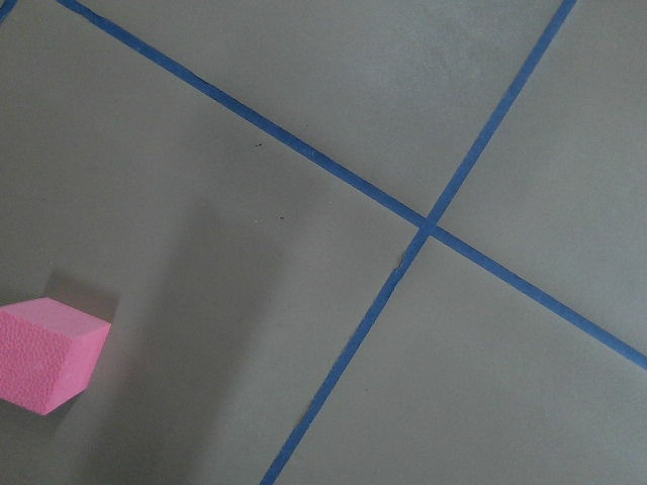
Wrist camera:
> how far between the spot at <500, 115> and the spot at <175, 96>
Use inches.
Roughly 11 inches.
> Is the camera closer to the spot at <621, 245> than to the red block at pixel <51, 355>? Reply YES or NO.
NO
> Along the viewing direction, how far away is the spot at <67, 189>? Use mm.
About 393 millimetres from the camera.
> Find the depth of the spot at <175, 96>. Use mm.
Roughly 393 millimetres.
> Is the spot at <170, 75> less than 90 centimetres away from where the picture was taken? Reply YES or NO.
YES
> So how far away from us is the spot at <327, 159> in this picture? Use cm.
The camera is 40 centimetres from the spot at <327, 159>.
